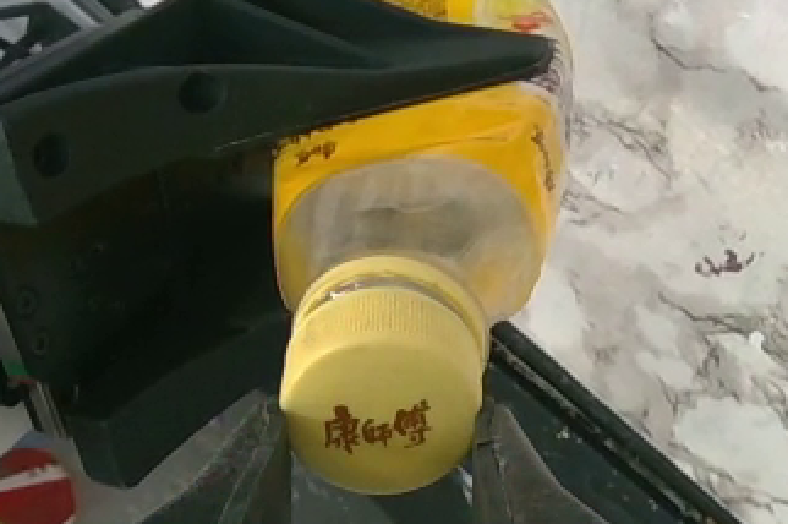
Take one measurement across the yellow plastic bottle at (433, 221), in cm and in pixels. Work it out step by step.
Actual span ≈ 6.2 cm
Edges: (274, 157), (542, 266)
Span in the image = √((542 - 274)² + (266 - 157)²) = 289 px
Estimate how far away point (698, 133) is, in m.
0.390
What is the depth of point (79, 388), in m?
0.206
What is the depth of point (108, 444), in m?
0.200
